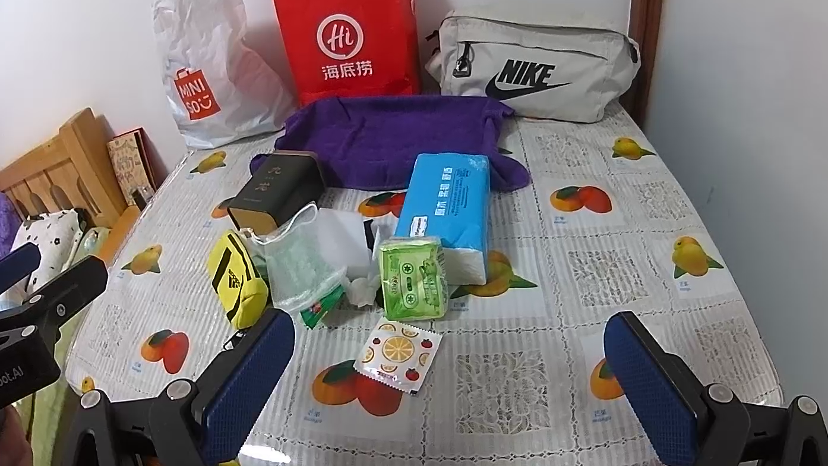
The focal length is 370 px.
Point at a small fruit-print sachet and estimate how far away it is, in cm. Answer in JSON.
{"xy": [397, 353], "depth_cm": 30.9}
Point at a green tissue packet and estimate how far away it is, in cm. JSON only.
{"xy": [412, 279], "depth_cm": 31.6}
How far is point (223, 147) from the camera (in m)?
0.616
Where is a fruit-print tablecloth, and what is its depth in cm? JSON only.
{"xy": [620, 255], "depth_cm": 38.4}
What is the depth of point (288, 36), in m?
0.559
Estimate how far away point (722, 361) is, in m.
0.265
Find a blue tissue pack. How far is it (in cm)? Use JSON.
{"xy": [448, 202], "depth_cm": 37.4}
